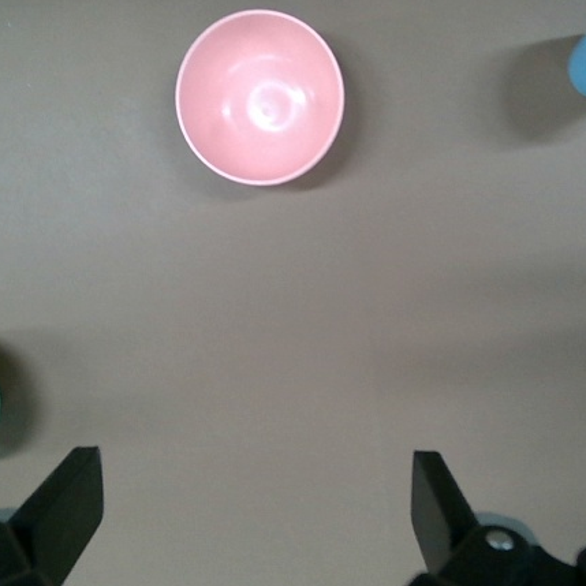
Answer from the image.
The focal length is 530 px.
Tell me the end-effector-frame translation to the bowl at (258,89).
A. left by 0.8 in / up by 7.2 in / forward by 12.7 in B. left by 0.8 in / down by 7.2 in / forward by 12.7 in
A.

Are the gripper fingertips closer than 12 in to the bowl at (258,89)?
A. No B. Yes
A.

